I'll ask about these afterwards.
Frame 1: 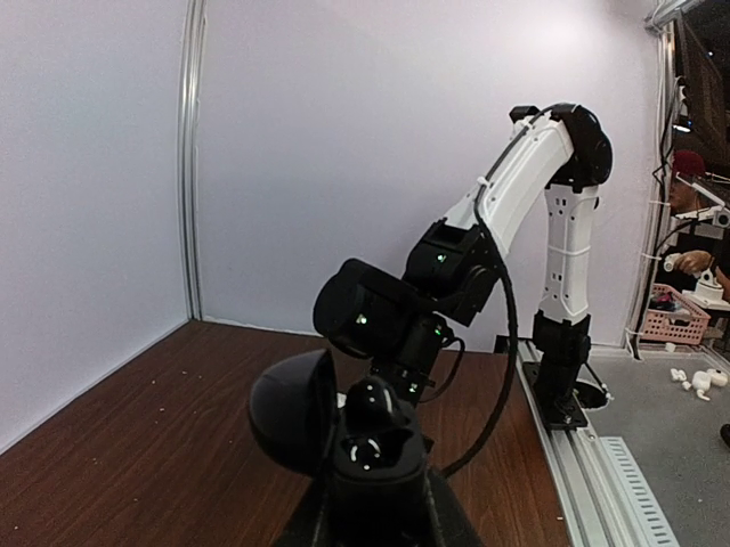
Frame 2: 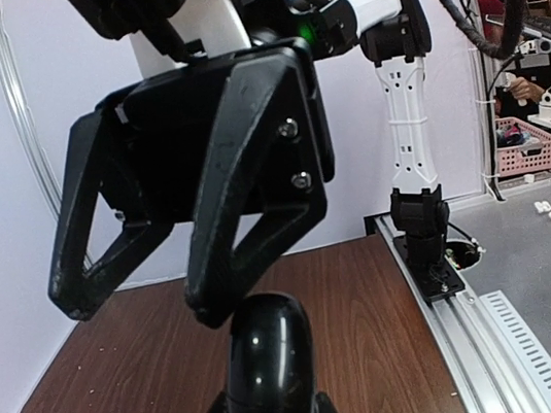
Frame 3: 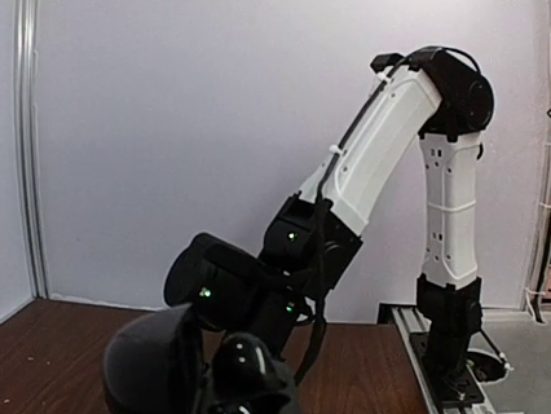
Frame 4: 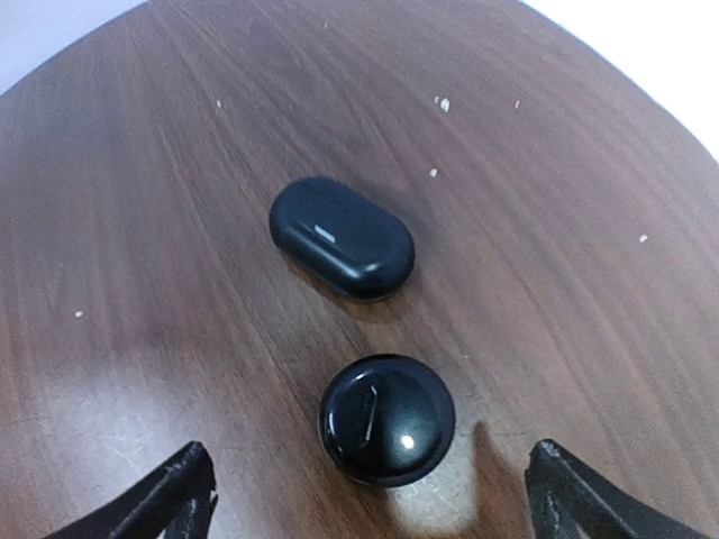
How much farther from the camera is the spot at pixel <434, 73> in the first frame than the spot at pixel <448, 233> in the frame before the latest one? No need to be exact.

16 cm.

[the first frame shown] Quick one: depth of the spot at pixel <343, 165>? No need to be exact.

73 cm.

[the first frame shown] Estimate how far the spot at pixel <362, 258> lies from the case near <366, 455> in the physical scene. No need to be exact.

71 cm.

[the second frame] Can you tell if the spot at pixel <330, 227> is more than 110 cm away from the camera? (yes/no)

No.

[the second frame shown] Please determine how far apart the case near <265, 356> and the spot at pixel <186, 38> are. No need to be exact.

12 cm.

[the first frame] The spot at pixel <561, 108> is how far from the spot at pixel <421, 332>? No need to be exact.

29 cm.

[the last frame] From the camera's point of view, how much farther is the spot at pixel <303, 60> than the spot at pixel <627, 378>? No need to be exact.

9 cm.

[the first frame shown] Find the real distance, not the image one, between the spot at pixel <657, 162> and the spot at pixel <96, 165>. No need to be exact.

107 cm.

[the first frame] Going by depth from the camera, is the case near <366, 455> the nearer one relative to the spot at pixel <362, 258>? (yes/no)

Yes.

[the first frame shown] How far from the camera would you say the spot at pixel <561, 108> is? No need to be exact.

36 cm.

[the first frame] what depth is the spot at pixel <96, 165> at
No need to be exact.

52 cm.

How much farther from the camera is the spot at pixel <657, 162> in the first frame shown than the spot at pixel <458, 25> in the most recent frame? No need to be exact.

36 cm.

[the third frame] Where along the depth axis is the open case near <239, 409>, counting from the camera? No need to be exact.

7 cm.

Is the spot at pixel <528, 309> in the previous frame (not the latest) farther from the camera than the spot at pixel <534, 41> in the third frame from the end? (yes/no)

Yes.

